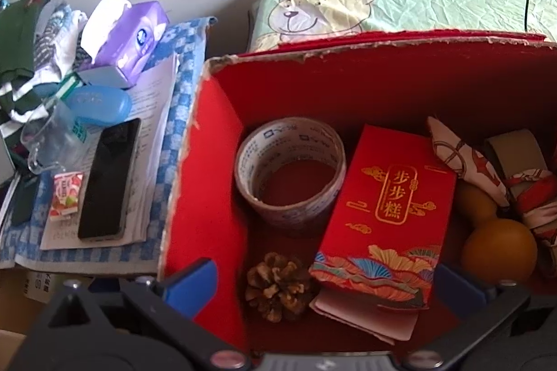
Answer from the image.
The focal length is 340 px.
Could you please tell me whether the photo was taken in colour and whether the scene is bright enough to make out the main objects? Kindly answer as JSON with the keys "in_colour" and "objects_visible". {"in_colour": true, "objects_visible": true}
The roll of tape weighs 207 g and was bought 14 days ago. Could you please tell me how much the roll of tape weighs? 207 g
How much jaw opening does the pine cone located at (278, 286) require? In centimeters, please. About 4.7 centimeters
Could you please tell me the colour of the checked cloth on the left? Blue and white
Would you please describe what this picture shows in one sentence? An open box holding a roll of tape, a pine cone, a decorated packet and a few other items sits beside a cluttered checked cloth with a phone on it, with gripper parts visible at the bottom.
